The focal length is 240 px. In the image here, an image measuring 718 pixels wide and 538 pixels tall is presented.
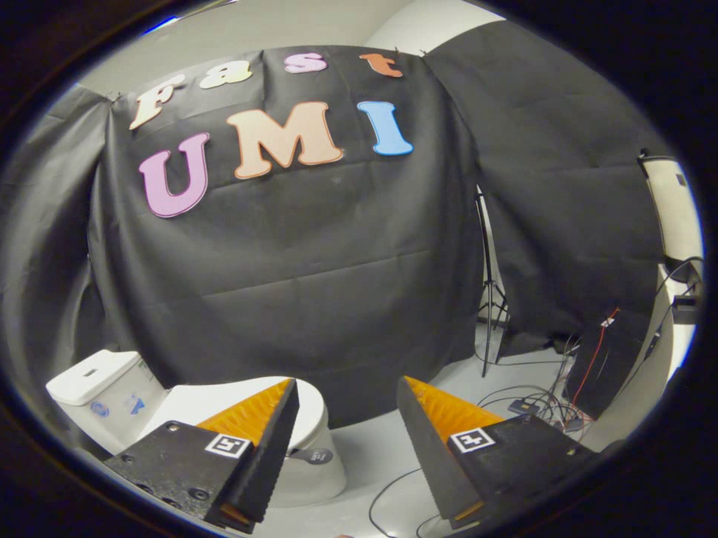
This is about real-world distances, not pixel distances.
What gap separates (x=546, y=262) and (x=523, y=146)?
55.7 centimetres

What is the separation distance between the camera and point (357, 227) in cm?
73.8

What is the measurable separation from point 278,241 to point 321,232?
0.13 meters

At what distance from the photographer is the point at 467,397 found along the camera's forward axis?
636mm

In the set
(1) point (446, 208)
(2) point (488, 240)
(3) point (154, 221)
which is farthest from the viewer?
(2) point (488, 240)

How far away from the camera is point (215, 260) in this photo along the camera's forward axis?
24.79 inches

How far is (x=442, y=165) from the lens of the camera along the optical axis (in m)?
0.79

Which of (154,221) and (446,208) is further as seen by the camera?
(446,208)

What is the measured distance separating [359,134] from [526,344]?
1262mm

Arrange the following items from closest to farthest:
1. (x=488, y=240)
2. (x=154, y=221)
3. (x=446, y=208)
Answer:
(x=154, y=221) < (x=446, y=208) < (x=488, y=240)

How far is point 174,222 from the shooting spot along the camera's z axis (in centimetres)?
58.9

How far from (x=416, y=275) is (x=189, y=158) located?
3.026 ft

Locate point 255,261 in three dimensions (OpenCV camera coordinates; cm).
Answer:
(-30.2, -2.7, 66.0)

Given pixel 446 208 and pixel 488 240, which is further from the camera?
pixel 488 240

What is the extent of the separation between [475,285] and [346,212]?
2.131 ft

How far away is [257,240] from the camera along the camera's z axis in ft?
2.17

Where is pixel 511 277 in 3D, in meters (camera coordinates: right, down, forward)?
(0.651, 0.038, 0.881)

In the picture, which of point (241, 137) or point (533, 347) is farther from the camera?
point (533, 347)

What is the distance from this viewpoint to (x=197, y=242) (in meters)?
0.61

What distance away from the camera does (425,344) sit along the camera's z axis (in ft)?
2.74

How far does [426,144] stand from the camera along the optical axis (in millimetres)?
786

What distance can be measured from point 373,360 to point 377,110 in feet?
3.56

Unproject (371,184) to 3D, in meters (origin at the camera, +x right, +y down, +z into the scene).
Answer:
(0.042, -0.322, 0.752)
